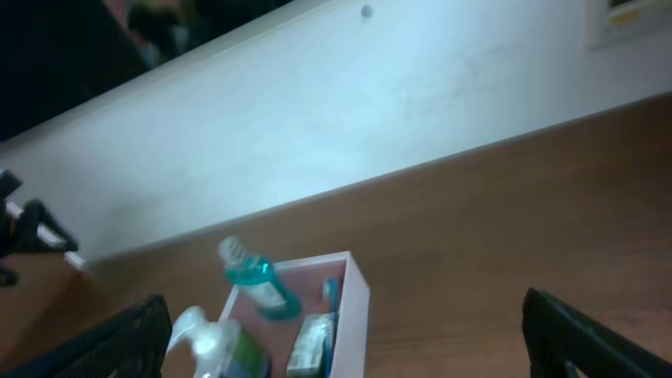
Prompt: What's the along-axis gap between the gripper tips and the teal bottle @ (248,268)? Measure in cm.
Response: about 32.0cm

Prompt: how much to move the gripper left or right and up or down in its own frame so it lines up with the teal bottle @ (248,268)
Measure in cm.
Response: left 12.3cm / down 23.4cm

